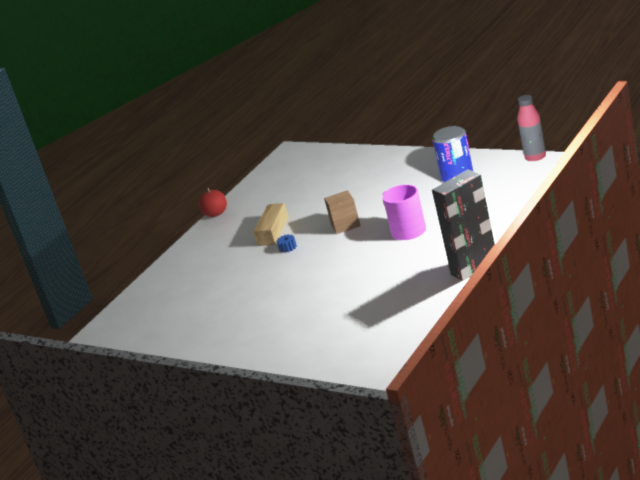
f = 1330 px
the box at 464,222 z-depth (feet): 8
depth at the spot at 448,163 (feet): 9
the gear at 286,243 depth (feet): 9
the spot at 461,222 depth from viewpoint (feet): 8
